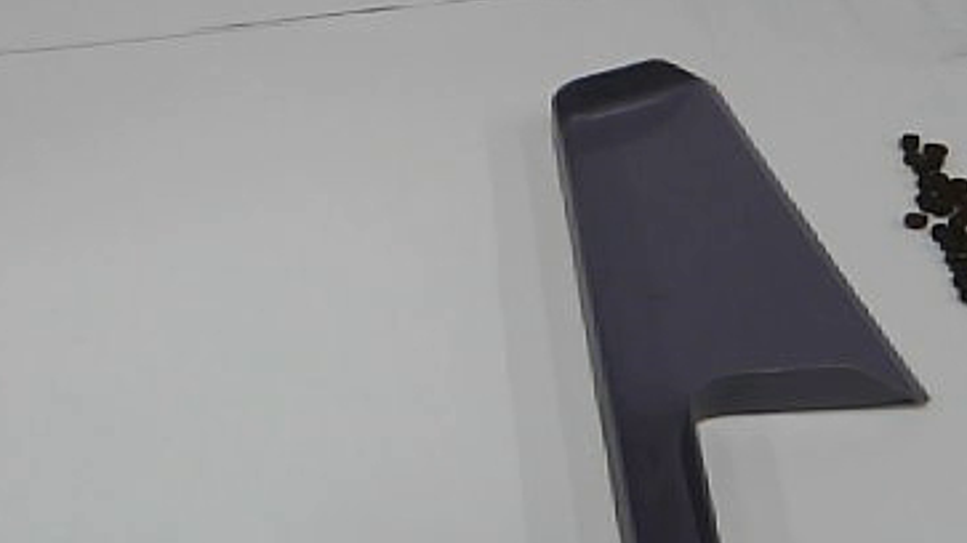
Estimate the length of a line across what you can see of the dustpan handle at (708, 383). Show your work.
Actual size ≈ 11.4 cm
Edge pixels: (600, 401), (896, 352)
Apparent size = √((896 − 600)² + (401 − 352)²) = 300 px
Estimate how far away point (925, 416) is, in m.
0.475
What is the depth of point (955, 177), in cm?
56.4
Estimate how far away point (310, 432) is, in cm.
49.4
